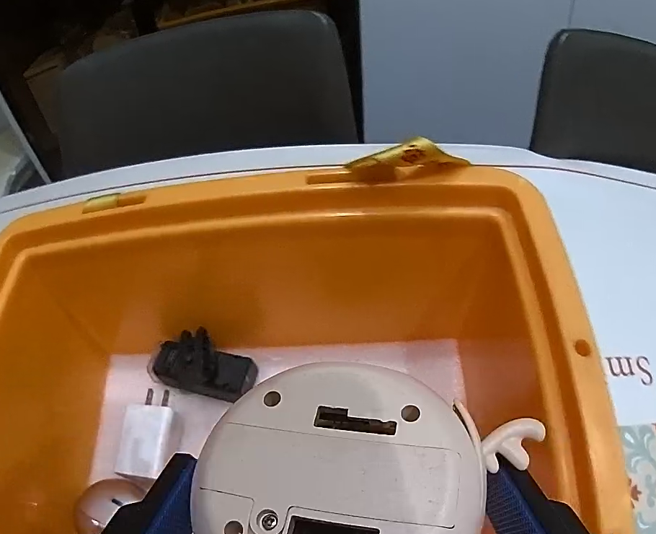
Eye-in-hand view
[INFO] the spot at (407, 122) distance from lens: 864 mm
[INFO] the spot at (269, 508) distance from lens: 84 mm
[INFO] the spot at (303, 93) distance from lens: 489 mm
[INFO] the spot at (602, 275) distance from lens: 332 mm
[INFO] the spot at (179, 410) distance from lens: 277 mm
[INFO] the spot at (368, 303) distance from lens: 255 mm
